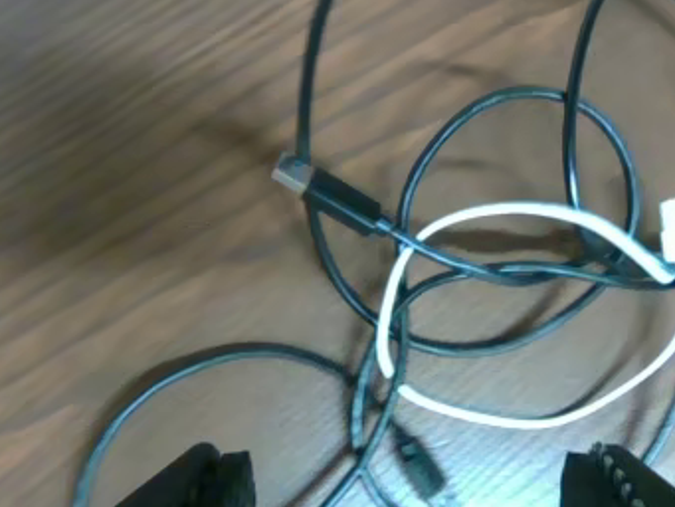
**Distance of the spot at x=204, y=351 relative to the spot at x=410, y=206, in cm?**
A straight line from the spot at x=410, y=206 to the spot at x=204, y=351 would be 10.4 centimetres long.

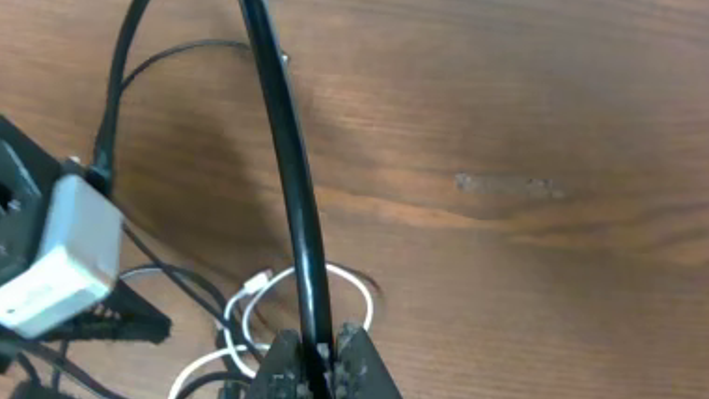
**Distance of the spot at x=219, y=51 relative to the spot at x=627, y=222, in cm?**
A straight line from the spot at x=627, y=222 to the spot at x=219, y=51 would be 36.6 centimetres long.

